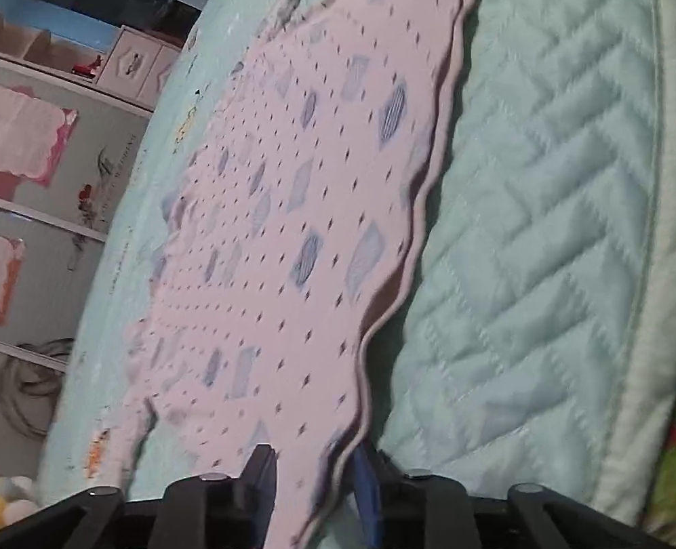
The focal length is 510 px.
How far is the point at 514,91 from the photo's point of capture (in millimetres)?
157

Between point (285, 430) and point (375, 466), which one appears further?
point (285, 430)

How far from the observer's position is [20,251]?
212.1 centimetres

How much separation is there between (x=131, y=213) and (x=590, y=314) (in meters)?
1.109

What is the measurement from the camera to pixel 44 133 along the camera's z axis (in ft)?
7.055

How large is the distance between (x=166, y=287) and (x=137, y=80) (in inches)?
90.91

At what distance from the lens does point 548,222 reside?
0.129 metres

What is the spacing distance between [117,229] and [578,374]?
4.372 ft

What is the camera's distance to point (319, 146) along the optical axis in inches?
10.94

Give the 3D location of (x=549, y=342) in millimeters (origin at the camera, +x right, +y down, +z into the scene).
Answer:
(53, 16, 117)

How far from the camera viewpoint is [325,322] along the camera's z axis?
20.8 cm

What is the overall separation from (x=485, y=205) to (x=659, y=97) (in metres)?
0.065

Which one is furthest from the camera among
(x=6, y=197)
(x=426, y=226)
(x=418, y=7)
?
(x=6, y=197)

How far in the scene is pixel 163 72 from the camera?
2.442 meters

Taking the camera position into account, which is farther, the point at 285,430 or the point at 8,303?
the point at 8,303

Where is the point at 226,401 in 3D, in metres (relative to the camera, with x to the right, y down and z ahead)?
(-0.062, 0.071, 0.272)

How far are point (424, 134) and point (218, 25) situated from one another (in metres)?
1.054

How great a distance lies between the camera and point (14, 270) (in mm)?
2109

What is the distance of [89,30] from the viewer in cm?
434.0

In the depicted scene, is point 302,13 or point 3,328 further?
point 3,328

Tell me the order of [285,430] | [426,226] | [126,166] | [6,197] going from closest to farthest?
[426,226] < [285,430] < [6,197] < [126,166]

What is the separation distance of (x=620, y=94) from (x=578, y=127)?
0.017 m

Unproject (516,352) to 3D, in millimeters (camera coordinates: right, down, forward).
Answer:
(47, 19, 125)
